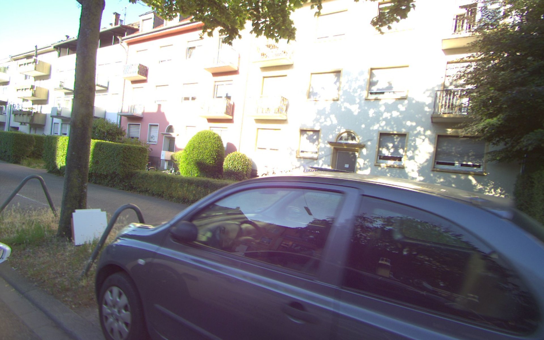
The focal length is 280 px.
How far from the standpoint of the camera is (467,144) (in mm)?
11381

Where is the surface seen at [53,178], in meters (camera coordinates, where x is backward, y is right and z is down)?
(-12.21, -9.58, 0.04)

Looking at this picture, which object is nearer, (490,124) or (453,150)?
(490,124)

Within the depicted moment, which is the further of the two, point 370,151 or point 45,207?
point 370,151

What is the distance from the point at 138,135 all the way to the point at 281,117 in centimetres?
1390

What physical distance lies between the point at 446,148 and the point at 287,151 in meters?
7.52

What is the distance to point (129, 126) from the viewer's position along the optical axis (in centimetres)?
2368

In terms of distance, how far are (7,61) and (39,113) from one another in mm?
14203

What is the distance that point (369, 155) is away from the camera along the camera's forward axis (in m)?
13.2

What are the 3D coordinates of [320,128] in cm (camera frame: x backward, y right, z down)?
(-1456, 244, -248)

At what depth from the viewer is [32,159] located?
675 inches

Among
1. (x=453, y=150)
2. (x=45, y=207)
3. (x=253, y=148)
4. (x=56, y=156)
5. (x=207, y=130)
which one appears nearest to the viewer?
(x=45, y=207)

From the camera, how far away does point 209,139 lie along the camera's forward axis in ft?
51.9

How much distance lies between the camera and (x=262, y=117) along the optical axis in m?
15.6

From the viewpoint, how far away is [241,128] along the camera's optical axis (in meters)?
17.2

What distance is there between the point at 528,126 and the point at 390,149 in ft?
19.3

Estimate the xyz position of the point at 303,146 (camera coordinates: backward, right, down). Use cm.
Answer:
(-1519, 166, -164)

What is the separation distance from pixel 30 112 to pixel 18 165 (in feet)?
65.4

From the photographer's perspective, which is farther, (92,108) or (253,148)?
(253,148)

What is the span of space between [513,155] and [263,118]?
11.1 m

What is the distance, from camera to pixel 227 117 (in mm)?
17226

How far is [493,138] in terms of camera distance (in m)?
8.74

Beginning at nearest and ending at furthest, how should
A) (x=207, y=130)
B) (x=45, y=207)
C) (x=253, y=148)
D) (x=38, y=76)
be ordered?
(x=45, y=207), (x=253, y=148), (x=207, y=130), (x=38, y=76)
